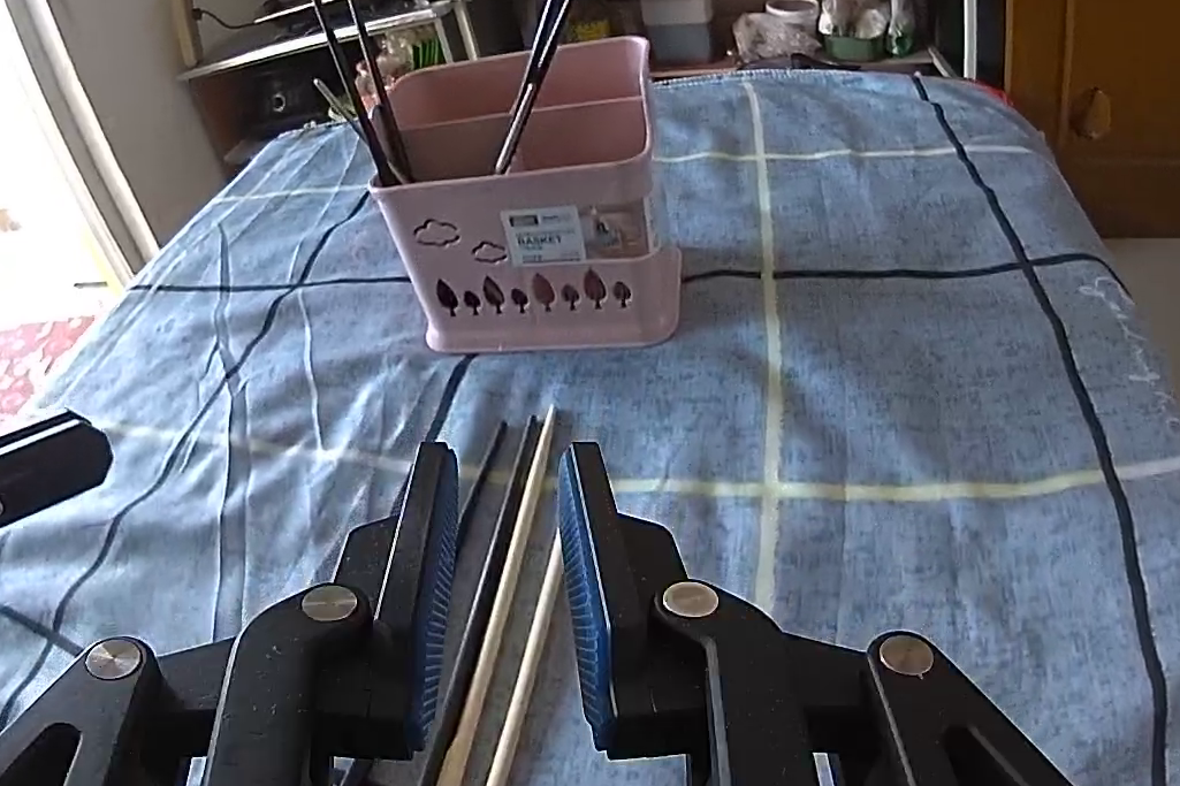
**Question:** quick one: does the blue plaid cloth at (908, 389) move right or left to get to the pink utensil basket at (542, 236)?
**Answer:** left

**Question:** Quick check: is the pink utensil basket at (542, 236) too wide for fingers that open to 20 cm? Yes or no?
**Answer:** no

**Question:** To get to the pink utensil basket at (542, 236), what vertical direction in the photo does the blue plaid cloth at (908, 389) need to move in?
**Answer:** up

